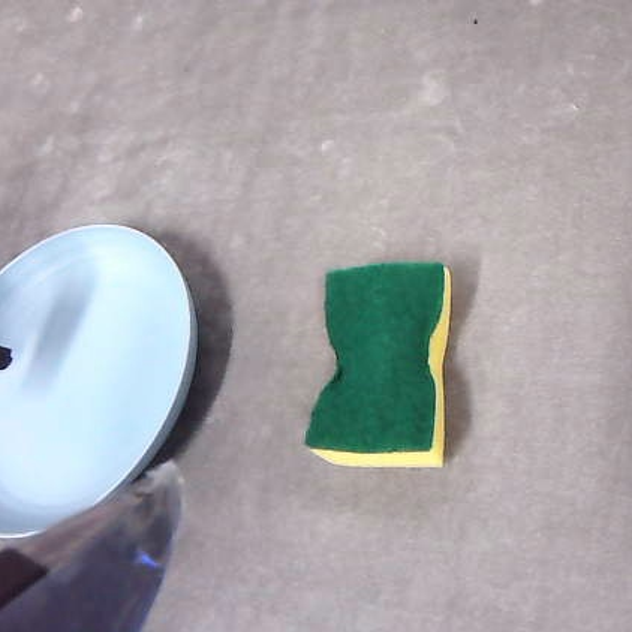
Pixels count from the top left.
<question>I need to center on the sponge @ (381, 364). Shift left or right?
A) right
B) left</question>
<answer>B) left</answer>
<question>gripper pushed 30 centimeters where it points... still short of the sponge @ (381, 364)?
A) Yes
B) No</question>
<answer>B) No</answer>
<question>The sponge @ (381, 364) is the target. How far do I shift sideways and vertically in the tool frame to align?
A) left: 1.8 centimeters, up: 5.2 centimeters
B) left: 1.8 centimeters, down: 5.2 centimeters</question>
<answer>B) left: 1.8 centimeters, down: 5.2 centimeters</answer>
